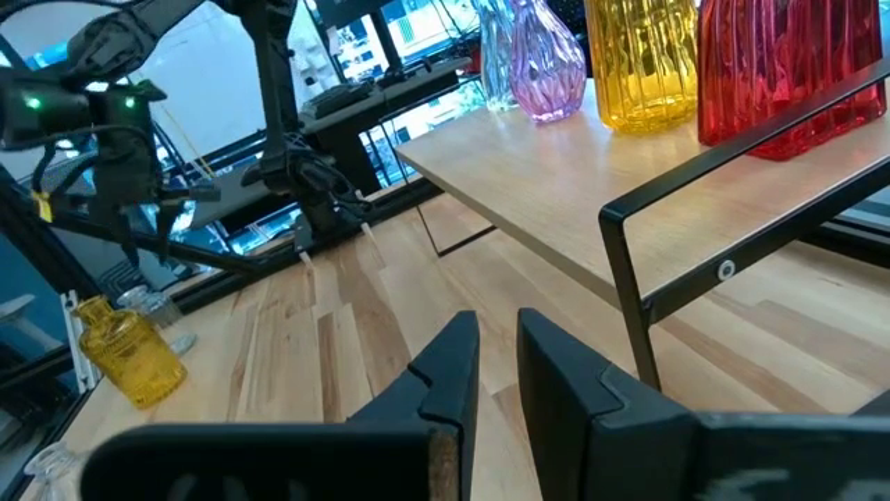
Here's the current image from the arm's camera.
Whats the length of the yellow bottle at (125, 347)
Around 132 millimetres long.

The yellow bottle at (125, 347) and the red vase at (783, 48): which of them is farther from the lens?
I think the yellow bottle.

Estimate, in the real 3D scene, the distance from the red vase at (783, 48) to the yellow bottle at (125, 347).
About 606 millimetres, straight-line.

Tell me the distance between the camera and the ribbed purple vase at (548, 70).
It's roughly 351 millimetres from the lens.

